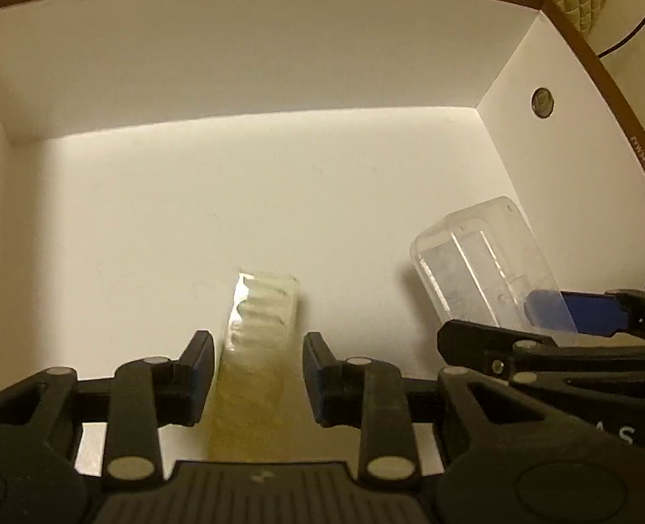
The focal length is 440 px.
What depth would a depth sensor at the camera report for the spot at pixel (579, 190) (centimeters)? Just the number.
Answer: 24.2
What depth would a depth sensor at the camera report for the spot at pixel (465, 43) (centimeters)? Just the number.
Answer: 24.9
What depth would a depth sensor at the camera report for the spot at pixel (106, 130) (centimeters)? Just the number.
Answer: 24.0
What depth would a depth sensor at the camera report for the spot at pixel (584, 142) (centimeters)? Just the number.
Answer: 23.0
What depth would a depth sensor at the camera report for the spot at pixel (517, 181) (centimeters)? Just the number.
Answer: 29.6
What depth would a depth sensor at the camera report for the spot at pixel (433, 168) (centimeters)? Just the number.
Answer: 28.9
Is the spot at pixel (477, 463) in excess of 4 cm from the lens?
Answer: yes
